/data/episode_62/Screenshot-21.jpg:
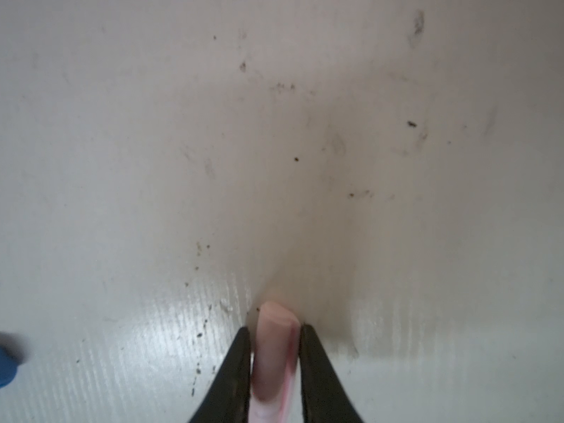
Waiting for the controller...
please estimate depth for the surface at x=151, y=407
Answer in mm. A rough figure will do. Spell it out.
one hundred four millimetres
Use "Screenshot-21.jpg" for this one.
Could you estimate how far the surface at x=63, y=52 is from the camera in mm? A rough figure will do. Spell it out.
seventy-seven millimetres
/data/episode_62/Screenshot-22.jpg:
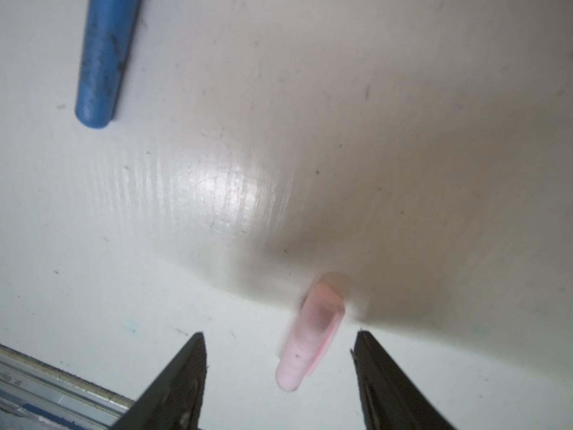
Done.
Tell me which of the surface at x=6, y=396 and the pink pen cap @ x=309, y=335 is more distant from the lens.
the surface at x=6, y=396
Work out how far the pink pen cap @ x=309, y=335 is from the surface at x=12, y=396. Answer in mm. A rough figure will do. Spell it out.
two hundred ninety-one millimetres
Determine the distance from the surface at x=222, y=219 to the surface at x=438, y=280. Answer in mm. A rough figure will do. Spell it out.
eighty-five millimetres
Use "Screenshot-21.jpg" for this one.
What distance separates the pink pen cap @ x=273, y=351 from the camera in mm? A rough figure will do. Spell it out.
ninety-two millimetres
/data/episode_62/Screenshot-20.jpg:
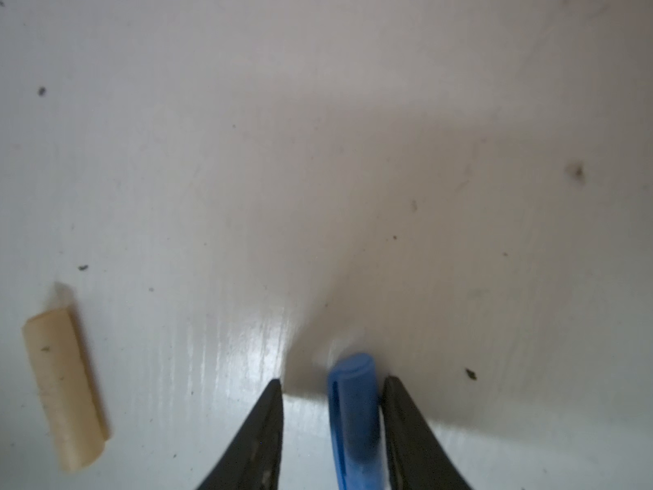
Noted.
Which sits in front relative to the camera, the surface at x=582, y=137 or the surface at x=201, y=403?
the surface at x=582, y=137
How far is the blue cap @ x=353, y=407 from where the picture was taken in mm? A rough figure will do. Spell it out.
eighty-nine millimetres
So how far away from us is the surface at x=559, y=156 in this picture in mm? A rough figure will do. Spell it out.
seventy-seven millimetres
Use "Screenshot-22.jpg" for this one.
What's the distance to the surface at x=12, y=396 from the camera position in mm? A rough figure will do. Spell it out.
two hundred eleven millimetres
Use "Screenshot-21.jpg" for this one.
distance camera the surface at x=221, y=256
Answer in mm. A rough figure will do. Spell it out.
ninety-two millimetres
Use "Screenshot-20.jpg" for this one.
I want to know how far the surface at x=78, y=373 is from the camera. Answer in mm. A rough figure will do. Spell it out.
one hundred four millimetres
